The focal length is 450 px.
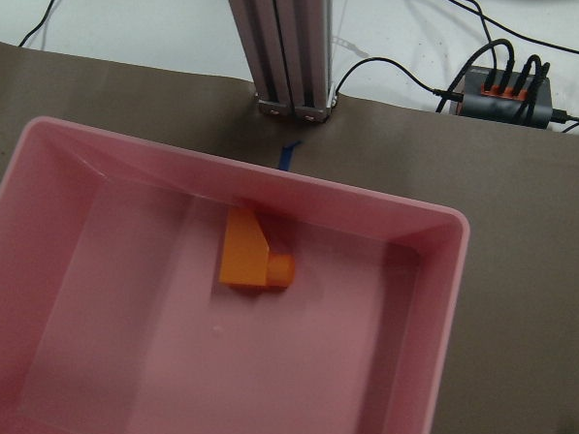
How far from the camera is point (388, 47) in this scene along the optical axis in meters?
0.549

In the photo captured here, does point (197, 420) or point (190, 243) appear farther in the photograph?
point (190, 243)

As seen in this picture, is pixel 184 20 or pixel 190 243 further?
pixel 184 20

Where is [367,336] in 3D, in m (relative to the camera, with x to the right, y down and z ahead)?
(0.064, 0.098, 0.368)

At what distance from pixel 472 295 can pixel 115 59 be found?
0.511 meters

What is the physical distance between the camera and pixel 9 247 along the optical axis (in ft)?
1.110

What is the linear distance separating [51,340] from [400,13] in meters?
0.528

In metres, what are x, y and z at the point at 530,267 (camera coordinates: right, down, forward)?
(0.201, 0.042, 0.370)

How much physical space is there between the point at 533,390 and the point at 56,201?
1.356 feet

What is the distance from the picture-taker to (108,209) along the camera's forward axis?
416 mm

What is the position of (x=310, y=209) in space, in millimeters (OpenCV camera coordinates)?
(17, -6, 357)

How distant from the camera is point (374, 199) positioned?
0.977 feet

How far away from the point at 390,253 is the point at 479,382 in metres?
0.122

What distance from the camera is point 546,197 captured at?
0.382 meters

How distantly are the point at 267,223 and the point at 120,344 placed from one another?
162mm

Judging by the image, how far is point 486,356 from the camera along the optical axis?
0.357 metres

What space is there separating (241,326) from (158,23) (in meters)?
0.427

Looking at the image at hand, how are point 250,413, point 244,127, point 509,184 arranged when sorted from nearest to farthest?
1. point 250,413
2. point 509,184
3. point 244,127

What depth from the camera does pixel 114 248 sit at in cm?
40.7

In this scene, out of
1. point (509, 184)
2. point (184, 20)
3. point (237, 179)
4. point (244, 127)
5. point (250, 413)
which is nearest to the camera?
point (237, 179)

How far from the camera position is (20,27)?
2.008 ft

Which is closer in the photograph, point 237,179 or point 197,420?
point 237,179

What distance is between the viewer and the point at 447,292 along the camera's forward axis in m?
0.282
